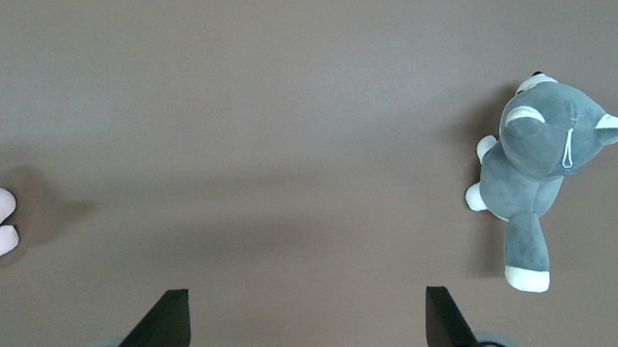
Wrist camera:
Quick one: fingertip distance to the toy at (554,129)? 39.1 centimetres
